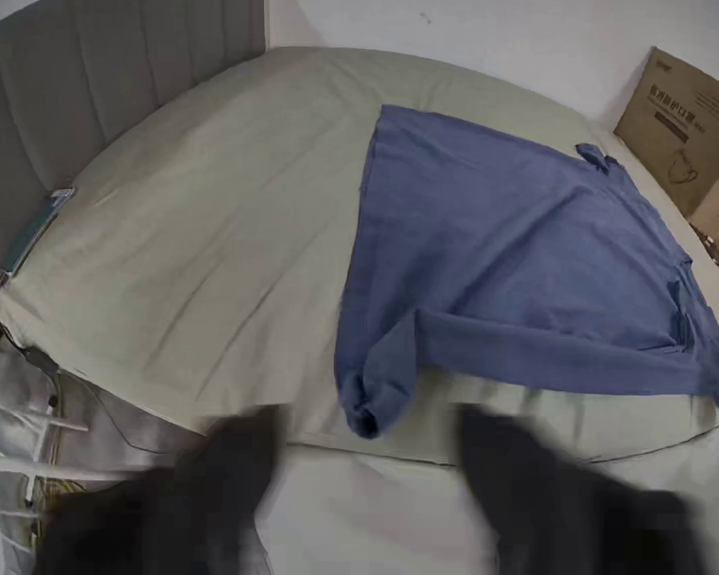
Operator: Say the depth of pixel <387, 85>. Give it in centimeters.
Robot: I'd estimate 52.7 centimeters.
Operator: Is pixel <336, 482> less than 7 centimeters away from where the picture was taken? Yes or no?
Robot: no
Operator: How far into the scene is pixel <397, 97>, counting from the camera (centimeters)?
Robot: Depth: 47.8 centimeters.
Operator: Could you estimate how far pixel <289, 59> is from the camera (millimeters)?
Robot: Roughly 663 millimeters from the viewpoint.
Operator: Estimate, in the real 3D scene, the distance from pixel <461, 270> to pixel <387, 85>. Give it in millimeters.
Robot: I get 520 millimeters.
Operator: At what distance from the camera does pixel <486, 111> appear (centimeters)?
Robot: It's 50.3 centimeters away.
